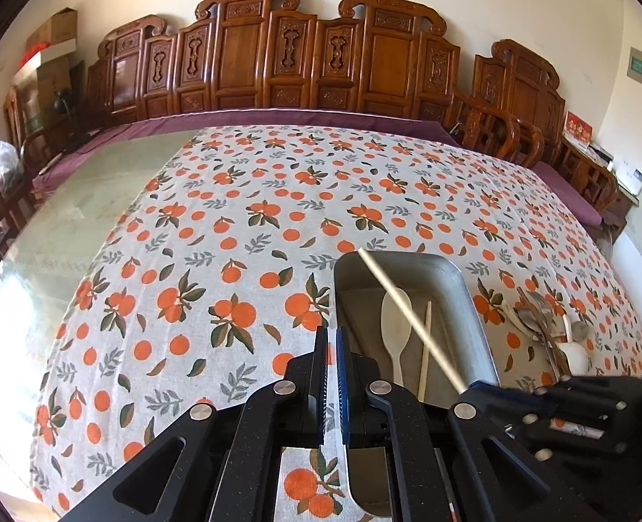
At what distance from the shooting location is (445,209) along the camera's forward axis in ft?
1.31

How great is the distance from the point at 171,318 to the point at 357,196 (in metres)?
0.30

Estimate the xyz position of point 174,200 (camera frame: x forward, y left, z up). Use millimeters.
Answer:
(371, 230, 96)

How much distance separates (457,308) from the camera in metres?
0.23

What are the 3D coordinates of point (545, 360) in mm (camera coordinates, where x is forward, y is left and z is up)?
(217, -261, -114)

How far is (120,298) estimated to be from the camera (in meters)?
0.24

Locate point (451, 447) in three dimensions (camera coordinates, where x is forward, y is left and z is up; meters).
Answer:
(0.057, -0.037, -0.054)

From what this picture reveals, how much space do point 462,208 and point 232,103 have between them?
117.4cm

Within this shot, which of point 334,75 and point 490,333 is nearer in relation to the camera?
point 490,333

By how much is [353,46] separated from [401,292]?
48.72 inches

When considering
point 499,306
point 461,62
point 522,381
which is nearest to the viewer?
point 522,381

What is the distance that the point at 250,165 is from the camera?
45.1cm

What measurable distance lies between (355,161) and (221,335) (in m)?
0.39

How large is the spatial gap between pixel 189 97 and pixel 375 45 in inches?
36.72

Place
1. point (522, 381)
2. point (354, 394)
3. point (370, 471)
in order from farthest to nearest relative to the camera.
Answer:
1. point (522, 381)
2. point (370, 471)
3. point (354, 394)

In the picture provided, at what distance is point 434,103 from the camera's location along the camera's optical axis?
107.4 cm

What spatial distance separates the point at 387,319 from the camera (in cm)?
23.6

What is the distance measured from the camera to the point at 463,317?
217mm

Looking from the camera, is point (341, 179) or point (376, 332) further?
point (341, 179)

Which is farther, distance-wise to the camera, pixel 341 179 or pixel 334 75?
pixel 334 75

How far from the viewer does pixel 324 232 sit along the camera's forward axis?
336 millimetres

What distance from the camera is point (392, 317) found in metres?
0.24

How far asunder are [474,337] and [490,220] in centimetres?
29.2
